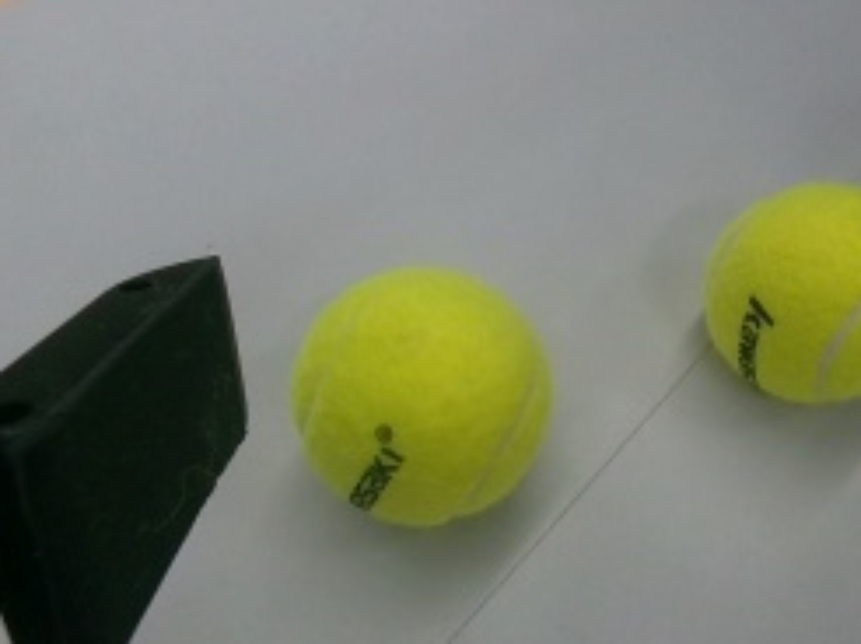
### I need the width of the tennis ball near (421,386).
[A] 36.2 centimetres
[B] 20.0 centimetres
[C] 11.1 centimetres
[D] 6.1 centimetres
D

